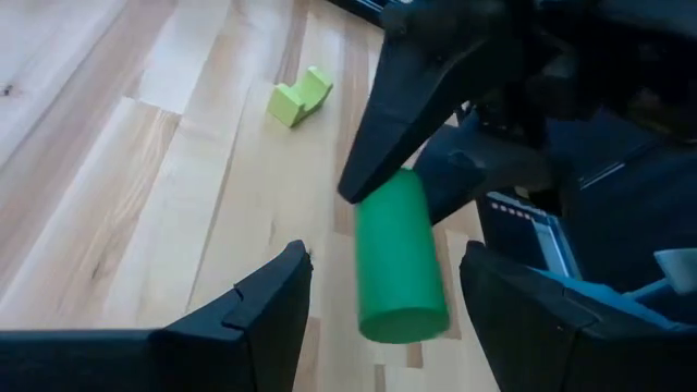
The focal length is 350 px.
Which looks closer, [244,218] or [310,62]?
[244,218]

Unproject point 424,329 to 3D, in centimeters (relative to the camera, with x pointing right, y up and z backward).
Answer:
(2.4, -4.3, -11.6)

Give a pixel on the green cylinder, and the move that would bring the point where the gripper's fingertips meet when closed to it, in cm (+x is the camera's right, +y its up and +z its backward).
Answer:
(400, 261), offset (0.6, -0.2, -0.8)

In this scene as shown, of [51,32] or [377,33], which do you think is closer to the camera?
[51,32]

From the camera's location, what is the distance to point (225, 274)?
23.8 cm

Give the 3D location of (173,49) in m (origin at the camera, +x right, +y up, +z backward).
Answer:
(-0.163, 0.137, -0.321)

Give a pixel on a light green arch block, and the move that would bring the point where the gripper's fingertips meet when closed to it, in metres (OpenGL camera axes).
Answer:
(298, 97), offset (-0.059, 0.113, -0.215)

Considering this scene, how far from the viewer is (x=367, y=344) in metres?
0.259

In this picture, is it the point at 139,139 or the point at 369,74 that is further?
the point at 369,74

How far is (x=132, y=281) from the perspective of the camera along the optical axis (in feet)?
0.691

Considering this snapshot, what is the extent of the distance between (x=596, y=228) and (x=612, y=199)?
0.515 ft

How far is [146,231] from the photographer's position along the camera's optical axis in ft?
0.751

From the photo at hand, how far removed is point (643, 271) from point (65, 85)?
1993 millimetres

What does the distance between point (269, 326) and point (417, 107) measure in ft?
0.321

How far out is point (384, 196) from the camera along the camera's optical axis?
0.453 feet

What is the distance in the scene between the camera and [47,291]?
0.189 metres

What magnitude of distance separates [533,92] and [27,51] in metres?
0.338

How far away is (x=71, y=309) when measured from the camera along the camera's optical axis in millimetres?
190

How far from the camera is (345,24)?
0.485 metres
